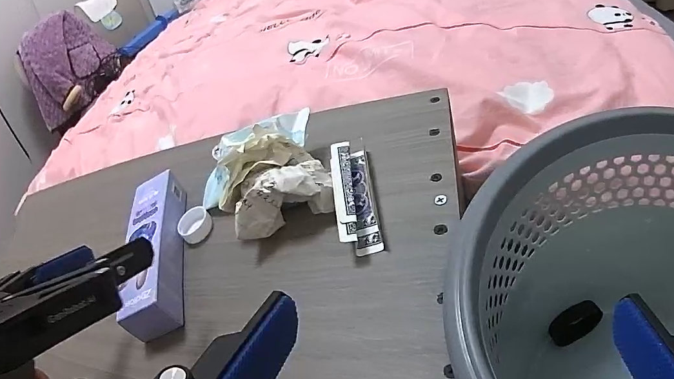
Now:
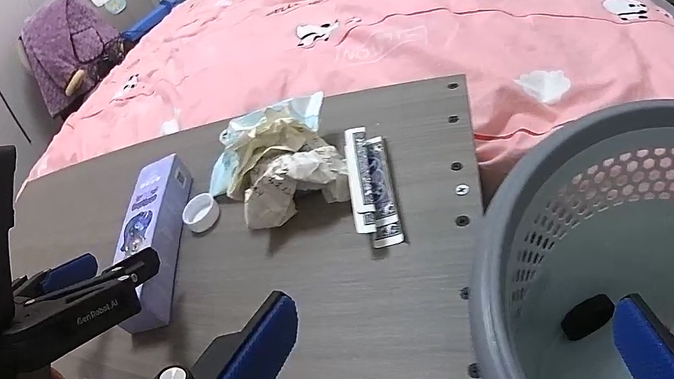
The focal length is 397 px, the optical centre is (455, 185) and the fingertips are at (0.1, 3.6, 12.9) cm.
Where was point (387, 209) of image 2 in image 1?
[369, 219]
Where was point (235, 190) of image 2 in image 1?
[226, 203]
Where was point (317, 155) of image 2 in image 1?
[302, 169]
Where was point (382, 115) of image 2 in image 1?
[366, 129]
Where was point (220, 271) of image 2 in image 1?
[214, 279]
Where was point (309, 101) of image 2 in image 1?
[297, 117]
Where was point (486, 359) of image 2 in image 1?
[459, 360]
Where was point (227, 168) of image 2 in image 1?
[220, 182]
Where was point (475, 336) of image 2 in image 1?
[449, 337]
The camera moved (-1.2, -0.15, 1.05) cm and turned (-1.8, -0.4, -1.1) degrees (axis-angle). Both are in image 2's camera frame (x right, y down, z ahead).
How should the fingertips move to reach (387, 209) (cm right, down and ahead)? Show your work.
Same point in image 1: (369, 219)
Lens distortion: too large to triangulate
Estimated depth ≈ 23.8 cm
Right of the camera = (x - centre x) · depth / focal length = (387 - 455) · 23.8 / 397 = -4.1 cm
Down from the camera = (y - centre y) · depth / focal length = (209 - 185) · 23.8 / 397 = 1.4 cm
From the fingertips = (right, down, depth) - fingertips = (-4.1, 1.4, 23.8) - (0.1, 3.6, 12.9) = (-4.2, -2.2, 10.9) cm
Would closing now pinch that exact spot? no
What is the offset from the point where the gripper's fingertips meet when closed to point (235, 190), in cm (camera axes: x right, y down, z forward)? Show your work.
Same point in image 1: (226, 203)
Lens distortion: too large to triangulate
Estimated depth ≈ 23.2 cm
Right of the camera ≈ -14.5 cm
Down from the camera ≈ 0.4 cm
From the fingertips = (right, down, depth) - fingertips = (-14.5, 0.4, 23.2) - (0.1, 3.6, 12.9) = (-14.6, -3.2, 10.3) cm
Would closing now pinch that exact spot? no
